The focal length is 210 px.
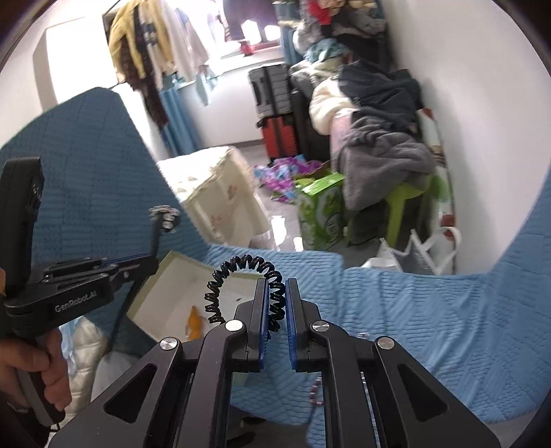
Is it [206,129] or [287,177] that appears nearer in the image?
[287,177]

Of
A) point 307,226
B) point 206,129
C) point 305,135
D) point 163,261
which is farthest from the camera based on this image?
point 206,129

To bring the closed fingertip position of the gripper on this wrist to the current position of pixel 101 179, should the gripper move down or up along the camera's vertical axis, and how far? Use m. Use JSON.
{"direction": "up", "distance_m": 0.129}

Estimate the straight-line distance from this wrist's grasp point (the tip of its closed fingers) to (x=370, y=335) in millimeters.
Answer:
284

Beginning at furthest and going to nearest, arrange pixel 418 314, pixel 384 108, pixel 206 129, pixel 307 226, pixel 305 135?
pixel 206 129 → pixel 305 135 → pixel 307 226 → pixel 384 108 → pixel 418 314

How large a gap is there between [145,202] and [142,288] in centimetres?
17.8

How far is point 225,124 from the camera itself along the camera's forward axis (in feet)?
6.950

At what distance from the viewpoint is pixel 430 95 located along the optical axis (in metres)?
0.586

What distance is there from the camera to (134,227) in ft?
1.177

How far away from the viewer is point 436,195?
0.590 metres

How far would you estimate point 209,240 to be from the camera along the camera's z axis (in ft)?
2.041

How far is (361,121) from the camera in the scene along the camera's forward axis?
657mm

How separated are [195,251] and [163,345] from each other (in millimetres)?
482

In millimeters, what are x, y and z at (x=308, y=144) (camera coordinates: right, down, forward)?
(246, -589, 1375)

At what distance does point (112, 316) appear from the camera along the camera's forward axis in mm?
288

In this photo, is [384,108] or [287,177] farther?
[287,177]

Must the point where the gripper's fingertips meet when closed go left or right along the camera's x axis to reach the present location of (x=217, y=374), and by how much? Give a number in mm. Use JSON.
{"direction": "left", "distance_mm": 18}

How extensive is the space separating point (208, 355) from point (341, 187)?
0.835 m

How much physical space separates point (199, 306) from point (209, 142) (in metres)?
2.324

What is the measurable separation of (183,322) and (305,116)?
1334 millimetres

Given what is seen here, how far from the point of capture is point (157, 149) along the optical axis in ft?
6.604

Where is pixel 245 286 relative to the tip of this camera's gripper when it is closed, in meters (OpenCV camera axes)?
(-0.051, 0.065, 0.241)

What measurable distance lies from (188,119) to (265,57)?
3.685ft

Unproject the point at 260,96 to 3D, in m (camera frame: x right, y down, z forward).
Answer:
(-0.087, -0.930, 1.265)

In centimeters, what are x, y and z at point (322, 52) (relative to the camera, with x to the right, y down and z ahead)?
(30.6, -109.4, 94.2)

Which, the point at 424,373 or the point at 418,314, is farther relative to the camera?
the point at 418,314

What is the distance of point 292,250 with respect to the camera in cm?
104.9
